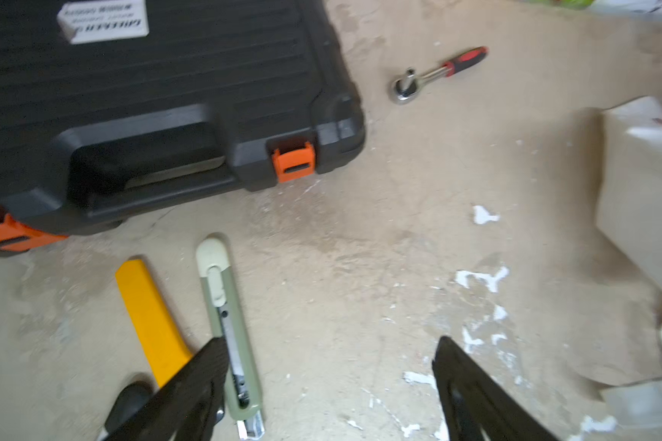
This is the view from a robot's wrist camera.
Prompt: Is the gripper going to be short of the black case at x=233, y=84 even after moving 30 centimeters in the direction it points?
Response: Nope.

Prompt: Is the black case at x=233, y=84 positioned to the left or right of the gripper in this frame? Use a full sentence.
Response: Compared with the jaws, the black case at x=233, y=84 is off to the left.

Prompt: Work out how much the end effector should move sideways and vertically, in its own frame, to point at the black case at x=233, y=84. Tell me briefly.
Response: It's 8.3 centimeters to the left and 7.9 centimeters up.

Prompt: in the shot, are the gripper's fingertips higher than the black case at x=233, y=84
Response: Nope.

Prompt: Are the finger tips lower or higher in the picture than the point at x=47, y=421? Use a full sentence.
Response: The finger tips are higher in the picture.

